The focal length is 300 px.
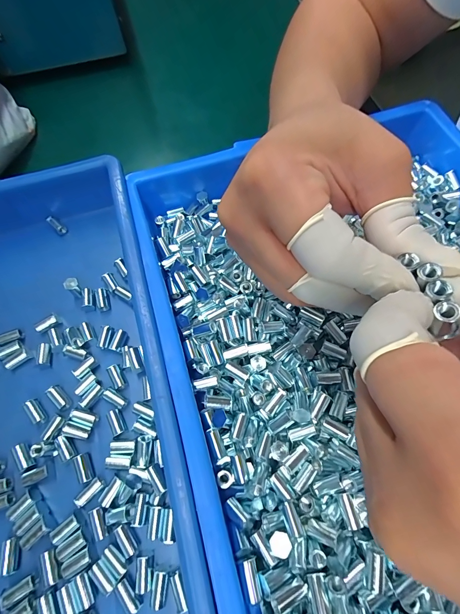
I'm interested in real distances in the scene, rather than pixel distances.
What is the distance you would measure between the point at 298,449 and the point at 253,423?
3.1 centimetres

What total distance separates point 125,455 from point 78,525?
0.141 ft

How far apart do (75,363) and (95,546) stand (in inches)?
4.44

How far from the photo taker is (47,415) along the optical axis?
0.678 ft

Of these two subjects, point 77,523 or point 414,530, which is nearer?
point 414,530

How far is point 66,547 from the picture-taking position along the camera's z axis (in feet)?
0.564

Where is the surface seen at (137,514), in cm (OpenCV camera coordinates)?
(-5.4, 12.2, 17.7)

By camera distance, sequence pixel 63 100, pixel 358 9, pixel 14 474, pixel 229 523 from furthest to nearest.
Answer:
pixel 63 100 → pixel 358 9 → pixel 14 474 → pixel 229 523

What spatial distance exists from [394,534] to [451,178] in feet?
0.936

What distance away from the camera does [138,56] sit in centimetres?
39.3

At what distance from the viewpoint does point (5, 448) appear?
0.196 m

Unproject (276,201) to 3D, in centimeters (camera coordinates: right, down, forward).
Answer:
(1.8, -4.1, 11.9)

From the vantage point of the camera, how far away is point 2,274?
26.4 cm

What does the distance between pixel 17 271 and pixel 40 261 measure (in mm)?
21

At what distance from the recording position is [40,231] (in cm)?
27.3

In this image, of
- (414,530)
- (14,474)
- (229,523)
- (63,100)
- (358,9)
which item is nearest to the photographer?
(414,530)

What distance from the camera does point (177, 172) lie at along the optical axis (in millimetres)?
256

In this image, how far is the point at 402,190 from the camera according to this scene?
13.2 cm

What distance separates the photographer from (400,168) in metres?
0.131

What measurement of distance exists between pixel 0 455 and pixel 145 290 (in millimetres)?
140

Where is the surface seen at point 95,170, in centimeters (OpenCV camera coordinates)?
(-11.1, -11.3, 25.0)

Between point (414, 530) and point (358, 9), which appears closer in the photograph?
point (414, 530)

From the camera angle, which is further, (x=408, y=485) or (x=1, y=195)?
(x=1, y=195)
